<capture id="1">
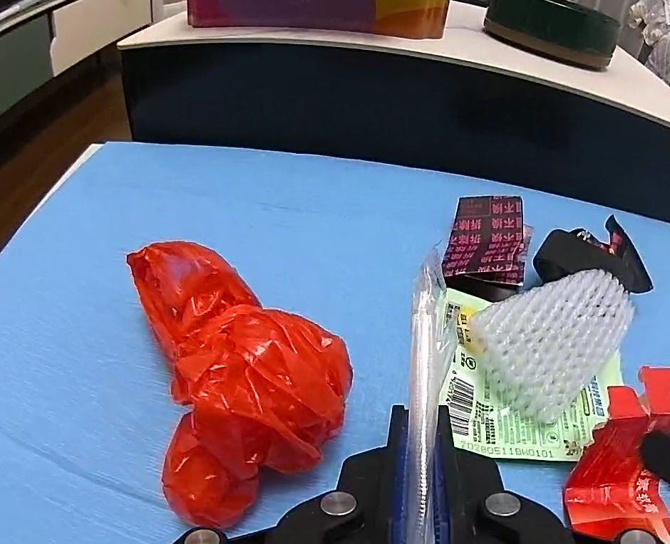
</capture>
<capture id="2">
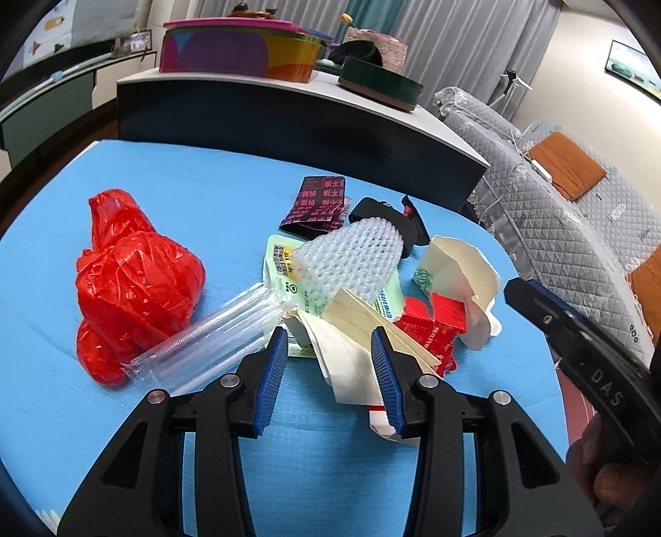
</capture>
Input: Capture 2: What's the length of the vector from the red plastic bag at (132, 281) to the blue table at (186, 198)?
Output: Somewhere around 0.157 m.
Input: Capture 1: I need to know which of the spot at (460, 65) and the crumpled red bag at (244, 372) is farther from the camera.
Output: That would be the spot at (460, 65).
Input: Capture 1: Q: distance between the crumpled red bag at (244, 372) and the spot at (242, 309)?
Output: Around 0.046 m, point to point.
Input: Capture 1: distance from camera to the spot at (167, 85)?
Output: Its depth is about 0.364 m.
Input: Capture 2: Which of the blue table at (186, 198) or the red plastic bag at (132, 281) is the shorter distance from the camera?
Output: The closer one is the red plastic bag.
